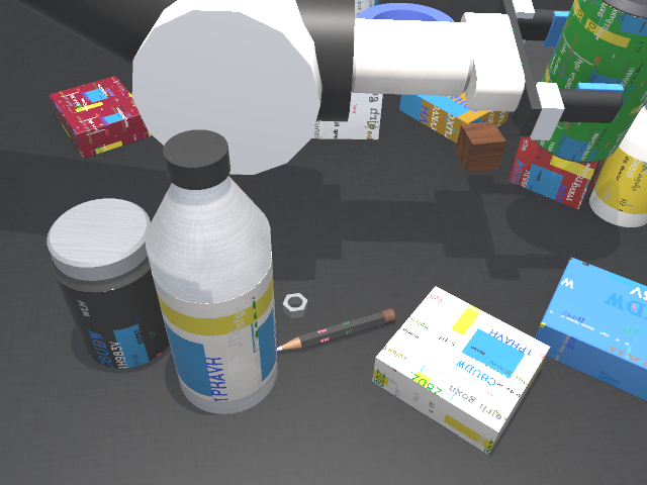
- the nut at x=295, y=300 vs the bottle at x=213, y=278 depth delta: 151 millimetres
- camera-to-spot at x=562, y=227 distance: 524 millimetres
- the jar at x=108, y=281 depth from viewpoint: 356 millimetres
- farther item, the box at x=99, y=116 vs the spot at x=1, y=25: the spot at x=1, y=25
